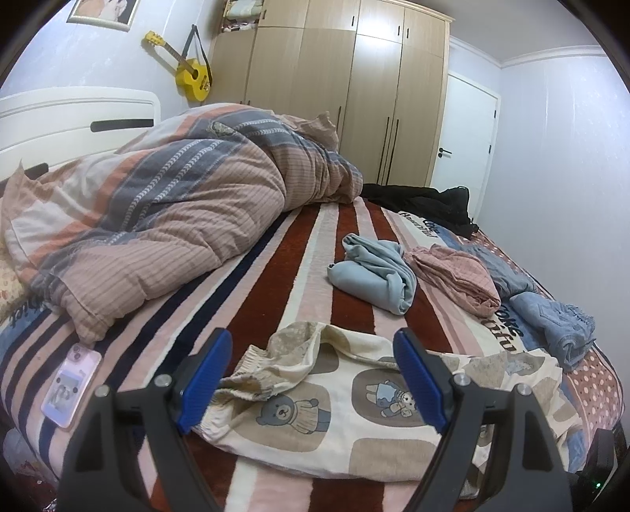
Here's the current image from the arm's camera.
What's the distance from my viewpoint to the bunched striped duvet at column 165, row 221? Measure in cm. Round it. 47 cm
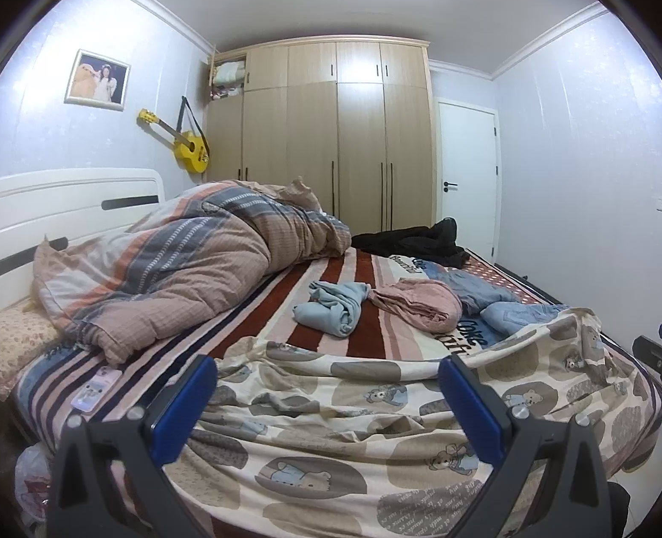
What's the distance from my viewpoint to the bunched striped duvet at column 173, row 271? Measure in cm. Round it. 69 cm
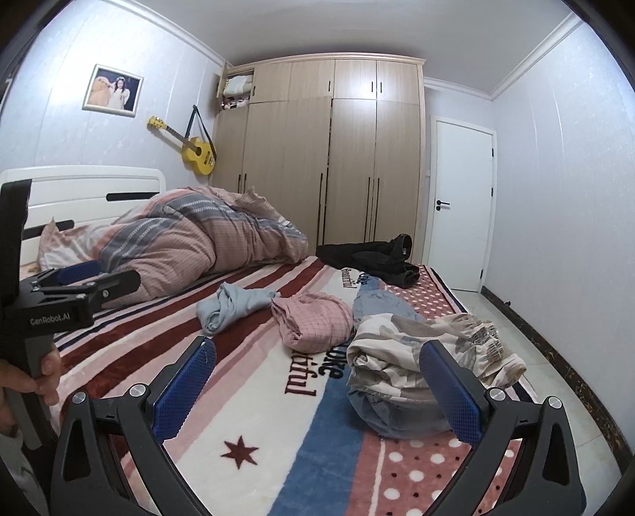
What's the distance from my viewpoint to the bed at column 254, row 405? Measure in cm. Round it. 34 cm
